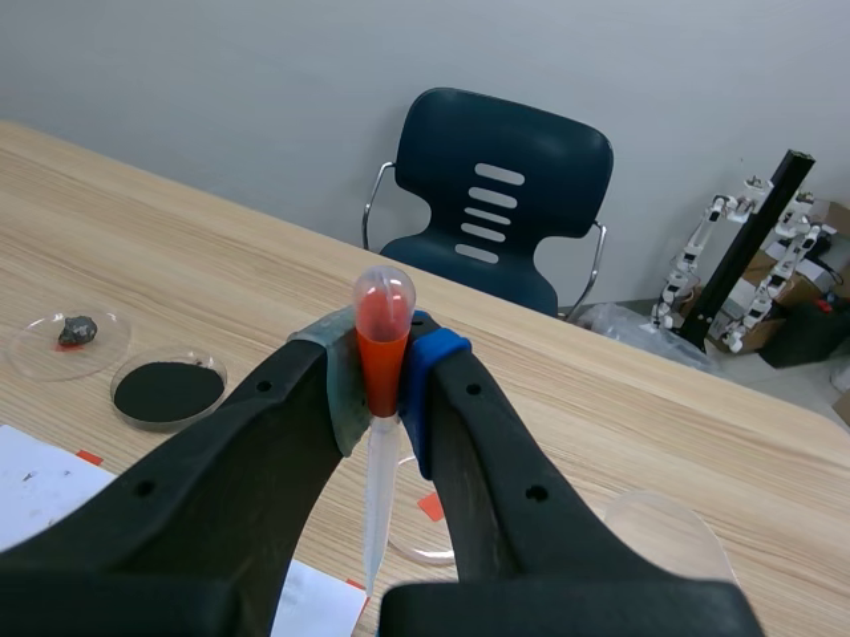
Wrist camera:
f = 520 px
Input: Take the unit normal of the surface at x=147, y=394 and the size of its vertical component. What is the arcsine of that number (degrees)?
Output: Roughly 86°.
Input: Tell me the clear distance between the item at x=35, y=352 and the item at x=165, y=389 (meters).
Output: Roughly 0.014 m.
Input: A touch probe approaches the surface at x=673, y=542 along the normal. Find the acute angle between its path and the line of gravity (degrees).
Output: Roughly 3°.
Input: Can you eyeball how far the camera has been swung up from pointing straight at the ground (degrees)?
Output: Roughly 51°.
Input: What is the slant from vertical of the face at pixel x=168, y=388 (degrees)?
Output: Roughly 87°.
